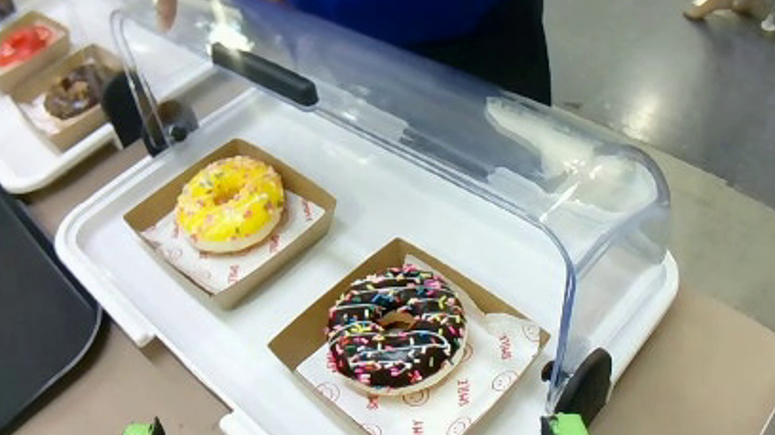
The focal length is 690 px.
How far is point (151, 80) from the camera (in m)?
0.663
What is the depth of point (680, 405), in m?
0.424
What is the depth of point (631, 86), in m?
2.188
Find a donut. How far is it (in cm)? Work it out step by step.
Location: (394, 331)
Opposite edges: (327, 330), (464, 330)
Span in pixels = 464 − 327 = 137 px
True span ≈ 9.0 cm
Depth = focal length × true span / span in pixels = 690 × 9.0 / 137 = 45.3 cm
